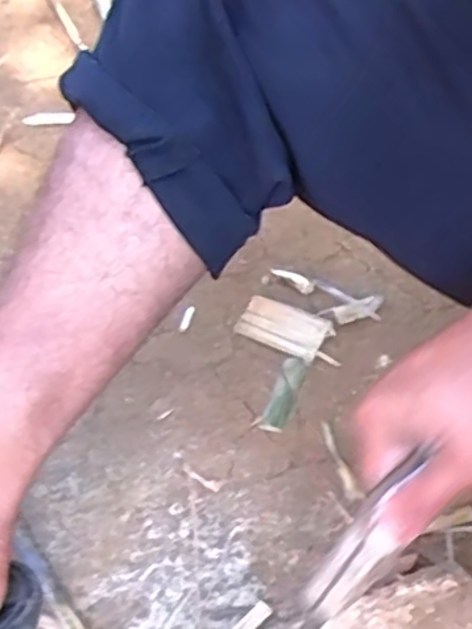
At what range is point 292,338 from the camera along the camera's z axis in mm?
704

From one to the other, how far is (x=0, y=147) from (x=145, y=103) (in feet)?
1.978

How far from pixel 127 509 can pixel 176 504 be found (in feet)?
0.125

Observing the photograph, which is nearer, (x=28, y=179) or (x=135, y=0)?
(x=135, y=0)

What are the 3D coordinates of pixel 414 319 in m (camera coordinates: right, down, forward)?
(0.166, 0.005, 0.698)

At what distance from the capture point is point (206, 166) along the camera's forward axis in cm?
45.4

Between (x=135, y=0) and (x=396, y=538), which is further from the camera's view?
(x=135, y=0)

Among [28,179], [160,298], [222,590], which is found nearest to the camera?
[160,298]

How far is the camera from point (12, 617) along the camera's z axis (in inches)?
17.95

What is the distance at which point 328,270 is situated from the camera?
0.766 m

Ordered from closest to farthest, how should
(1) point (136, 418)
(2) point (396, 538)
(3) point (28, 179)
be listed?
(2) point (396, 538)
(1) point (136, 418)
(3) point (28, 179)

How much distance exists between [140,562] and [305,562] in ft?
0.401

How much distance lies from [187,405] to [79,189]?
0.255 m

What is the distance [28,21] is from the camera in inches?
49.42

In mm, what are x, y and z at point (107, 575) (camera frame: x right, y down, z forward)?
(-93, 191, 562)

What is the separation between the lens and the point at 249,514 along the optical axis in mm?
584

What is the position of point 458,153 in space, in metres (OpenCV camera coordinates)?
(0.126, -0.090, 0.424)

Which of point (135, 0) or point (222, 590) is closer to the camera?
point (135, 0)

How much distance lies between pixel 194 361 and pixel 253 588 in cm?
22.6

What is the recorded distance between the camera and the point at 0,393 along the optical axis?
455 millimetres

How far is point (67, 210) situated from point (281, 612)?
30.4 cm

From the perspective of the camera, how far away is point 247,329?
0.715 meters

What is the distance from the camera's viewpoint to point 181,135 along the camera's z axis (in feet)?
1.464
